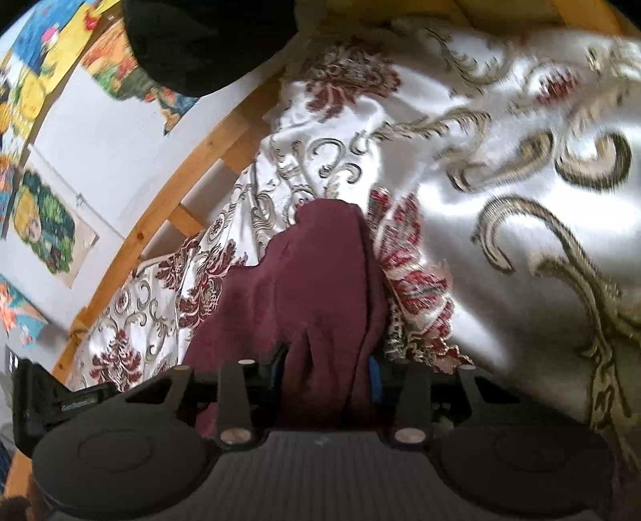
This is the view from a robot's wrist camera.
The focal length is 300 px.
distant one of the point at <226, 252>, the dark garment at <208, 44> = point at <226, 252>
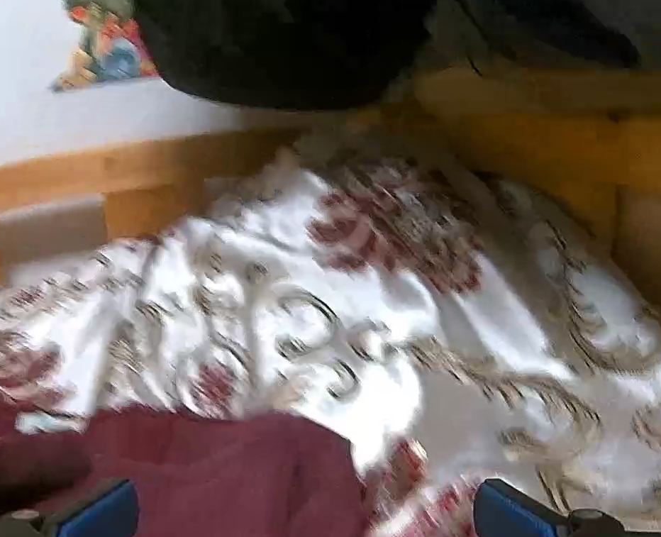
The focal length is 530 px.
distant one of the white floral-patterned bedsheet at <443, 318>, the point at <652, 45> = white floral-patterned bedsheet at <443, 318>
